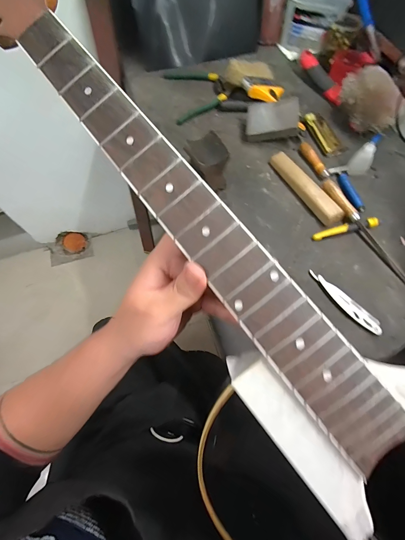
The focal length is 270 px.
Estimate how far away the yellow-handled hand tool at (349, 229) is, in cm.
48.7
